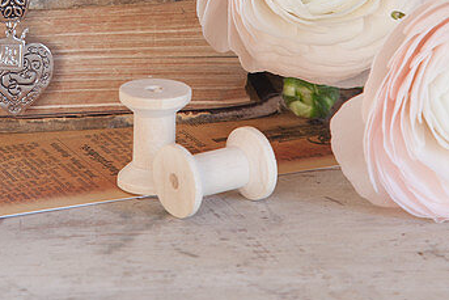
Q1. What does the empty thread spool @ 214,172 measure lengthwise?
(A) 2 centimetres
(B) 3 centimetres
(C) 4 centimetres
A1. C

